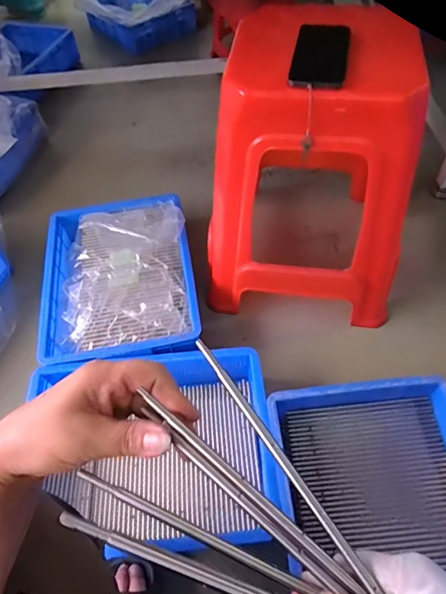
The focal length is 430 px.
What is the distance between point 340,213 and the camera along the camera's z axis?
3.390ft

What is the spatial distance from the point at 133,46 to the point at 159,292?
111.3 cm

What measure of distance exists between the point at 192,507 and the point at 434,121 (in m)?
0.98

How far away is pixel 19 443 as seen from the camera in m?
0.27

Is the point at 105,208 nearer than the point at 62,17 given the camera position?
Yes

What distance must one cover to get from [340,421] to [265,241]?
48.2 cm

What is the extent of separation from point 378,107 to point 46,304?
67.5 cm

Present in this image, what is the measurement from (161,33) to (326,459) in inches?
59.85

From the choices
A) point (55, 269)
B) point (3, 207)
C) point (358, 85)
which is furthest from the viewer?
point (3, 207)

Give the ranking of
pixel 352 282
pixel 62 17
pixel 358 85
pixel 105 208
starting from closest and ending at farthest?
pixel 358 85
pixel 352 282
pixel 105 208
pixel 62 17

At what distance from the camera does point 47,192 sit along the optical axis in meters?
1.28

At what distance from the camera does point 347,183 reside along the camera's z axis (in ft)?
3.45

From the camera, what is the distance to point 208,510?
0.69 metres

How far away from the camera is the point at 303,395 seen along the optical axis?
708mm

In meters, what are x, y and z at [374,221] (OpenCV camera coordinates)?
(0.245, -0.122, 0.686)

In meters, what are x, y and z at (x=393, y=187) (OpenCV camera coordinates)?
(0.257, -0.166, 0.641)

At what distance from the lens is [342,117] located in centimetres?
57.1

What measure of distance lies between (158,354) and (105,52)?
1.59 m

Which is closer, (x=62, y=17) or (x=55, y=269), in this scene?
(x=55, y=269)

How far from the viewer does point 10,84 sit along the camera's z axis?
47.38 inches

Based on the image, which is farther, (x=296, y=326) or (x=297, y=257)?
(x=297, y=257)

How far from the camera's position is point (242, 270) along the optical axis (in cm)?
81.8

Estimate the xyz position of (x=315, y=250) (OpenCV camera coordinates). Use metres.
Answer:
(0.220, -0.110, 1.009)
